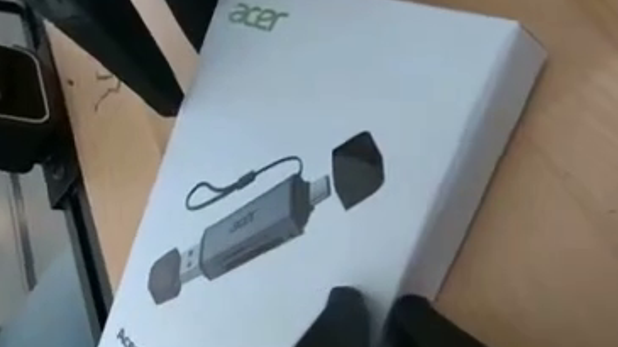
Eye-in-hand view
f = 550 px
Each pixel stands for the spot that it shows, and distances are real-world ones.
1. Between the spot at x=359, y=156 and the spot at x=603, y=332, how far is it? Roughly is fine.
About 5 cm
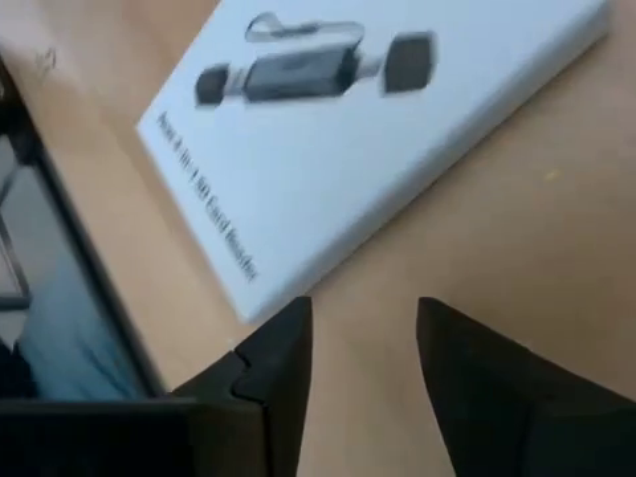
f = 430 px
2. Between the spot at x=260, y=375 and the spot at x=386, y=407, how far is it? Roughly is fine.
About 7 cm
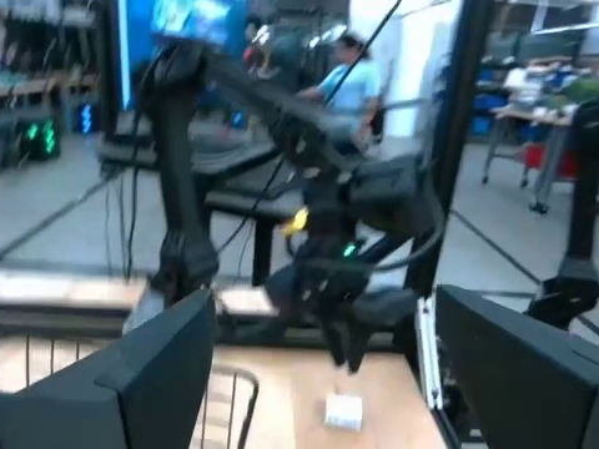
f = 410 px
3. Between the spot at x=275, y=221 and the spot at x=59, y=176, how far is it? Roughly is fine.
About 401 cm
